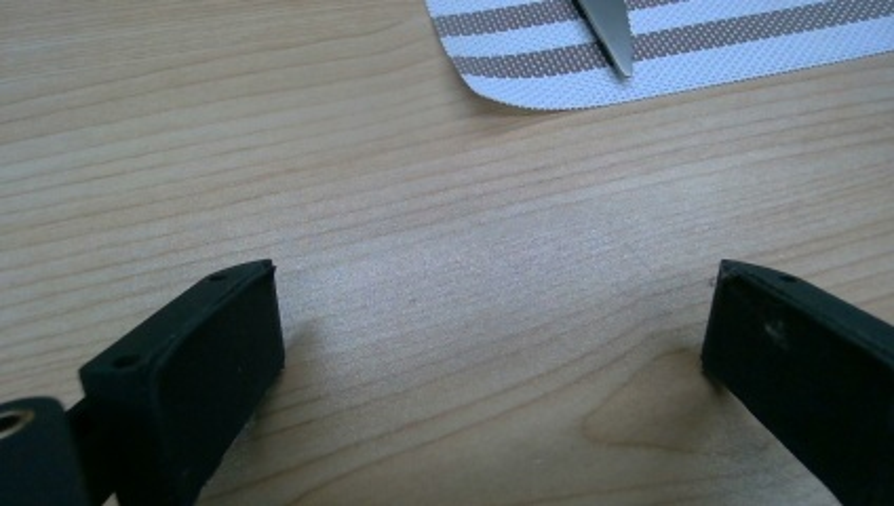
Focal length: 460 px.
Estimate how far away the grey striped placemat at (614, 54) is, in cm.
14.2
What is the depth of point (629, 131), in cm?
12.7
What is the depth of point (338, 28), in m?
0.15
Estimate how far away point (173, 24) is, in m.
0.15
